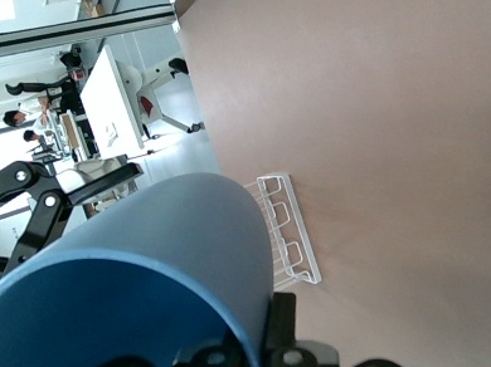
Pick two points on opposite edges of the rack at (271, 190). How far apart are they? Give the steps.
True span ≈ 24.7 cm
Edges: (267, 175), (297, 282)
Span in the image = √((297 - 267)² + (282 - 175)²) = 111 px
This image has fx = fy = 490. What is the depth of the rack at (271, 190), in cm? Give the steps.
Depth = focal length × true span / span in the image = 490 × 24.7 / 111 = 109.0 cm
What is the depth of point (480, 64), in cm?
50.1
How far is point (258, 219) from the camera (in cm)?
18.0
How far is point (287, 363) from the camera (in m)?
0.12
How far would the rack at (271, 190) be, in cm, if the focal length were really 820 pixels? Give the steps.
Depth = focal length × true span / span in the image = 820 × 24.7 / 111 = 182.5 cm
